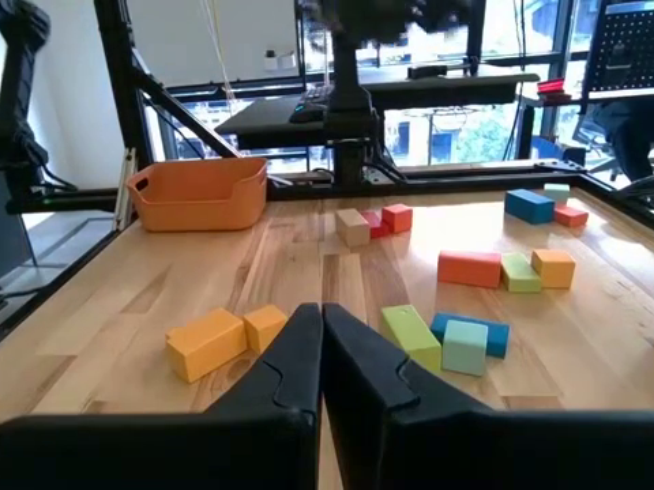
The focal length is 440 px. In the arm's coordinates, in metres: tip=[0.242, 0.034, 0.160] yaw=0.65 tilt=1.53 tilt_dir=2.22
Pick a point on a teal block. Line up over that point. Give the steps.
Teal block: pixel (466, 338)
Where the gripper would land: below the image
Gap right in the image: about 0.117 m
Gap up in the image: about 0.186 m
Image right, in the arm's axes = (cos(yaw), sin(yaw)) = (cos(0.65), sin(0.65)) = (0.796, 0.605)
Image up, in the arm's axes = (-sin(yaw), cos(yaw)) = (-0.605, 0.796)
Move = gap right * image right + gap up * image up = 0.117 * (0.796, 0.605) + 0.186 * (-0.605, 0.796) = (-0.019, 0.219) m
Target = tip + move = (0.242, 0.034) + (-0.019, 0.219) = (0.223, 0.253) m
Length of the move = sqrt((-0.019)^2 + 0.219^2) = 0.220 m
Lined up before the move (within 0.02 m)? 0.220 >= 0.02, so no
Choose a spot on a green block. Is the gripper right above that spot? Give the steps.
Green block: pixel (412, 335)
Where the gripper would land: below the image
Gap right in the image: about 0.079 m
Gap up in the image: about 0.193 m
Image right, in the arm's axes = (cos(yaw), sin(yaw)) = (cos(0.65), sin(0.65)) = (0.796, 0.605)
Image up, in the arm's axes = (-sin(yaw), cos(yaw)) = (-0.605, 0.796)
Move = gap right * image right + gap up * image up = 0.079 * (0.796, 0.605) + 0.193 * (-0.605, 0.796) = (-0.054, 0.201) m
Target = tip + move = (0.242, 0.034) + (-0.054, 0.201) = (0.188, 0.235) m
Length of the move = sqrt((-0.054)^2 + 0.201^2) = 0.208 m
Lined up (within 0.02 m)? 0.208 >= 0.02, so no
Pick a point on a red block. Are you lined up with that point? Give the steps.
Red block: pixel (466, 267)
Where the gripper would land: below the image
Gap right in the image: about 0.168 m
Gap up in the image: about 0.316 m
Image right, in the arm's axes = (cos(yaw), sin(yaw)) = (cos(0.65), sin(0.65)) = (0.796, 0.605)
Image up, in the arm's axes = (-sin(yaw), cos(yaw)) = (-0.605, 0.796)
Move = gap right * image right + gap up * image up = 0.168 * (0.796, 0.605) + 0.316 * (-0.605, 0.796) = (-0.057, 0.353) m
Target = tip + move = (0.242, 0.034) + (-0.057, 0.353) = (0.185, 0.387) m
Length of the move = sqrt((-0.057)^2 + 0.353^2) = 0.358 m
Lined up (within 0.02 m)? 0.358 >= 0.02, so no
